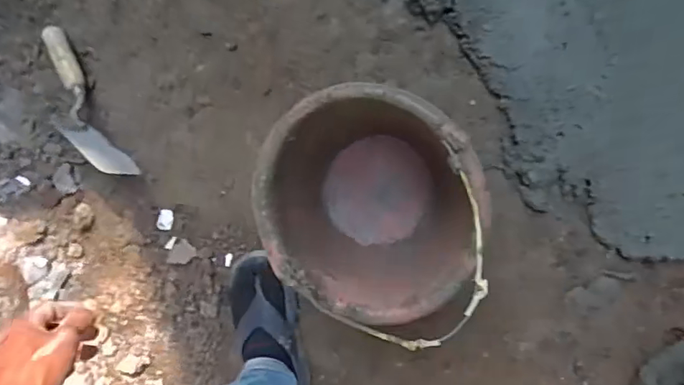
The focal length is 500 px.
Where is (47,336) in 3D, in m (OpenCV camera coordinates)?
(-0.263, 0.129, 0.474)

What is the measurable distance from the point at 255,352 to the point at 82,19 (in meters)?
0.63

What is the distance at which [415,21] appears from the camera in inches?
30.43

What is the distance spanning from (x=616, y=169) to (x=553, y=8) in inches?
10.32

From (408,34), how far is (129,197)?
21.85 inches

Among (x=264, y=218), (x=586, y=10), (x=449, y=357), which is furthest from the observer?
(x=449, y=357)

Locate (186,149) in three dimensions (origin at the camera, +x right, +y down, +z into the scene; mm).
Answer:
(-259, -73, 866)

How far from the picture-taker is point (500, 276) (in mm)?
798

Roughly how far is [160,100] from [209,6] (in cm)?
17.5

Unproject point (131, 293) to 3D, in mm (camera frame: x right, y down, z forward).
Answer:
(-373, 180, 930)

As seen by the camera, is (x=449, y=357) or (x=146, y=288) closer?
(x=449, y=357)

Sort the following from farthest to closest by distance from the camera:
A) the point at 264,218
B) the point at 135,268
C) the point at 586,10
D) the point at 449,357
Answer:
the point at 135,268 → the point at 449,357 → the point at 586,10 → the point at 264,218

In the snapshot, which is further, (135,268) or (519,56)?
(135,268)

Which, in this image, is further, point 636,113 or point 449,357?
point 449,357

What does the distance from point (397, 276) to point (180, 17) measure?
548 mm

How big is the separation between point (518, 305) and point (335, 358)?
1.043 feet

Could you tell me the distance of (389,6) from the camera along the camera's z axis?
0.78 meters

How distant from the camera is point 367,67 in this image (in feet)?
2.64

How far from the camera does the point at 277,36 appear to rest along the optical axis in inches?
32.20

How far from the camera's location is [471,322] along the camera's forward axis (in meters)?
0.82

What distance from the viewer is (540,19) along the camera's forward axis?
0.74 m

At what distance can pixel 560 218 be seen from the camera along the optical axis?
0.76 meters

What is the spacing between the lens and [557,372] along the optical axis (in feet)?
2.56
